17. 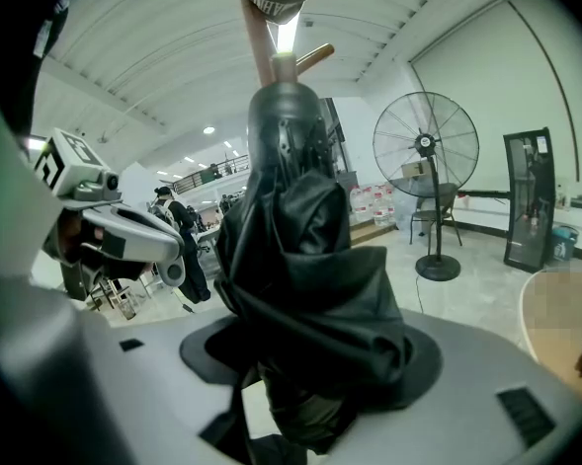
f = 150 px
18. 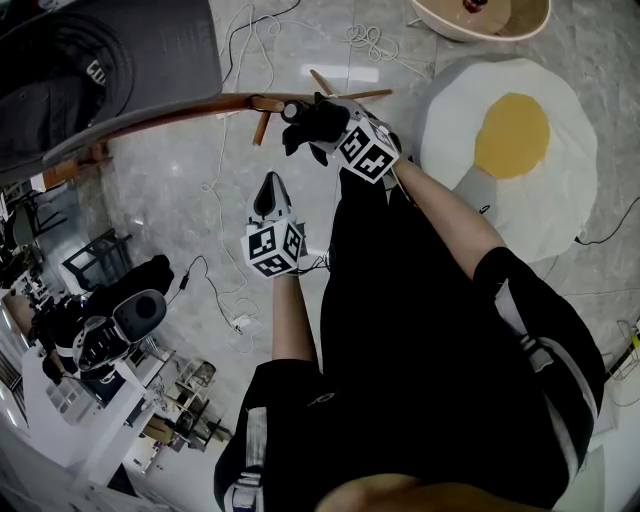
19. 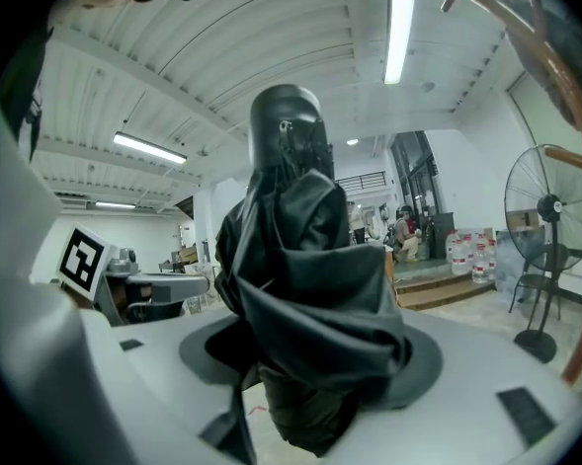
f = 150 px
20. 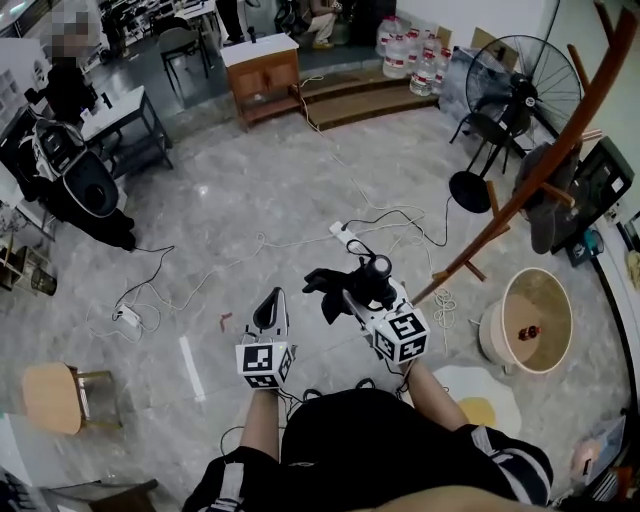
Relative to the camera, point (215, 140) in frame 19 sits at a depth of 7.3 ft.
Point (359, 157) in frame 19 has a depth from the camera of 19.3 ft.
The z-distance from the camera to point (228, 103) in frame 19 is 5.1 ft.
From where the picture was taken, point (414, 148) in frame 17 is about 2.7 ft away.
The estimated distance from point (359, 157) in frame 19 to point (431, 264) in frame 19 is 18.6 ft.
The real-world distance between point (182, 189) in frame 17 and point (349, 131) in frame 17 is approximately 26.6 ft.
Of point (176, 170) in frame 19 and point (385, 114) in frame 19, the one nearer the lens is point (385, 114) in frame 19.
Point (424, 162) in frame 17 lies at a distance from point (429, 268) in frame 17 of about 5.3 ft.
